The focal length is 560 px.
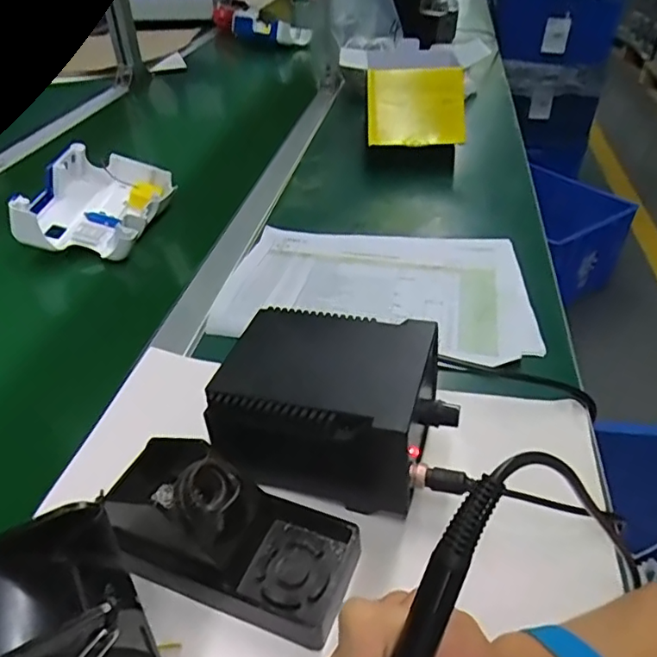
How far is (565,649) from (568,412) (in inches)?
8.28

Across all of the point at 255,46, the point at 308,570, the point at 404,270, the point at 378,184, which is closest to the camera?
the point at 308,570

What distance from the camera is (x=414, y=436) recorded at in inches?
16.35

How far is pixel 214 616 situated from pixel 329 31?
103.2 centimetres

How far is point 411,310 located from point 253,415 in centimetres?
24.7

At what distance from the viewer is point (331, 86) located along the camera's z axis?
1.102 metres

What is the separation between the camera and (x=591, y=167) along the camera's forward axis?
2.425 metres

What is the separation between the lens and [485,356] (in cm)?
50.9

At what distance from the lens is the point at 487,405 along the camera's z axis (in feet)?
1.507

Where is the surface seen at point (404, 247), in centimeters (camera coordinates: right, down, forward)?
(8.9, -9.4, 65.4)

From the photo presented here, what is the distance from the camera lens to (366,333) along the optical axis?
16.34 inches

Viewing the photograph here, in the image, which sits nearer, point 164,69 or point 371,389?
point 371,389

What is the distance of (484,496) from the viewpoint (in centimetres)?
19.4

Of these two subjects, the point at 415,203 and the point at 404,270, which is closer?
the point at 404,270

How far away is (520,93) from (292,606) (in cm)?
186.4

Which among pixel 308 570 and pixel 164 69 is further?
pixel 164 69

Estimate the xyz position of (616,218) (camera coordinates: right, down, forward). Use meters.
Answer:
(0.747, -0.285, 1.458)

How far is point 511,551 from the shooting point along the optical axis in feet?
1.187

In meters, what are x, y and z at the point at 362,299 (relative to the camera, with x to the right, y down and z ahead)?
(0.035, -0.030, 0.580)

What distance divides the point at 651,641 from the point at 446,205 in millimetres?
582

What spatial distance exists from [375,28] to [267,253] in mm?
632

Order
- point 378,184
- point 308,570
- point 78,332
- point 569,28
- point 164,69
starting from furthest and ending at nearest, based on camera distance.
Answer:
1. point 569,28
2. point 164,69
3. point 378,184
4. point 78,332
5. point 308,570

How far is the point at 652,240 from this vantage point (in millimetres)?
1743
